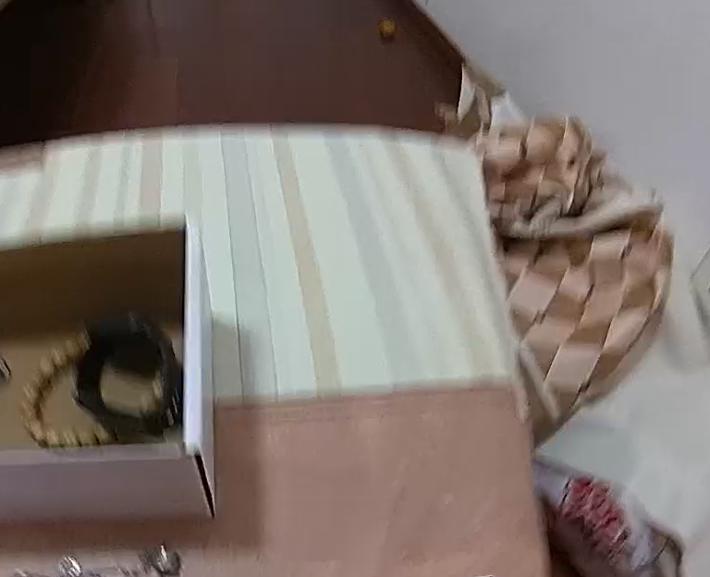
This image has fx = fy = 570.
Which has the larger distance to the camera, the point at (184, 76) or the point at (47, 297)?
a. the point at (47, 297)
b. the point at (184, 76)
b

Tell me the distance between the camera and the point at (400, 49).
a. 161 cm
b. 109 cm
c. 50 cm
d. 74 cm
a

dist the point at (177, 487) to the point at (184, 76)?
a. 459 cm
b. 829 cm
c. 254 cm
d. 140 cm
d

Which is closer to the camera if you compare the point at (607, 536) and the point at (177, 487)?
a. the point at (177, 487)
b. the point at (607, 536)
a

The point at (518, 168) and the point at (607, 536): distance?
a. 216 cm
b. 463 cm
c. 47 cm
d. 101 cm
c

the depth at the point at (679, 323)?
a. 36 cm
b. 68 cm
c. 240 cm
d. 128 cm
b

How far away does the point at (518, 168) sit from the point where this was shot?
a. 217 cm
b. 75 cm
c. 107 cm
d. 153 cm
b

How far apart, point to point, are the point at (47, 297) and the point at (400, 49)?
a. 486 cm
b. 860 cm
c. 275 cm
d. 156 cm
d

